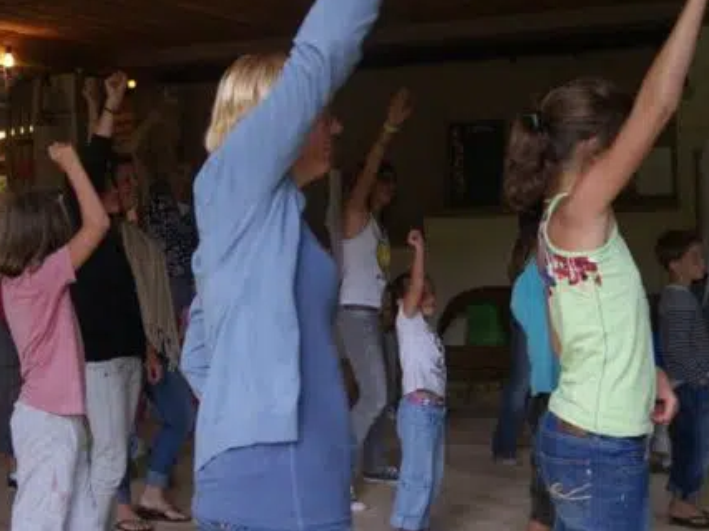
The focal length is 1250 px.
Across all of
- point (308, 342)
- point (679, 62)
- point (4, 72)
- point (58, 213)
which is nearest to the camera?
point (308, 342)

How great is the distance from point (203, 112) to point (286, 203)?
346 inches

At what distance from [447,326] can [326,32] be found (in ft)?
26.6

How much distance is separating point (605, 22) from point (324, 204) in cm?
334

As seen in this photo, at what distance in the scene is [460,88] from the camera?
1030 cm

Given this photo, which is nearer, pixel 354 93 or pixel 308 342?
pixel 308 342

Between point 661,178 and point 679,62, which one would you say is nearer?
point 679,62

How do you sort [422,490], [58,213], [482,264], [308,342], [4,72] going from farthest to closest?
1. [482,264]
2. [4,72]
3. [422,490]
4. [58,213]
5. [308,342]

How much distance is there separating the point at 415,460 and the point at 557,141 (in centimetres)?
245

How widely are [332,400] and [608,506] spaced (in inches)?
34.0

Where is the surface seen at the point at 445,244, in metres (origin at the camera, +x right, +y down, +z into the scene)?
(0.71, -0.16, 9.76)

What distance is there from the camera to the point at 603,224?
92.4 inches

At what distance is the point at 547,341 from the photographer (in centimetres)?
351

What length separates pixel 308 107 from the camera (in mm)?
1625

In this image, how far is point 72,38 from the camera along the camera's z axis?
8.12 metres

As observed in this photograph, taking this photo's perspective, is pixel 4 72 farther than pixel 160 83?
No

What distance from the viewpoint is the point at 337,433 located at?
5.78 ft

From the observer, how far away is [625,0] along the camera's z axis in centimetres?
748

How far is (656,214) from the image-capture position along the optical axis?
29.0 feet

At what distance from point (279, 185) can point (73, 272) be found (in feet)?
6.43

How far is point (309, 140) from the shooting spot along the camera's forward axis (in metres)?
1.77

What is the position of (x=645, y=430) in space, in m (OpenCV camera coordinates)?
(0.56, 0.32, 2.45)

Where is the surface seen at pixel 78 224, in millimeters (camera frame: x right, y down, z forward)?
(-1139, -168, 5094)
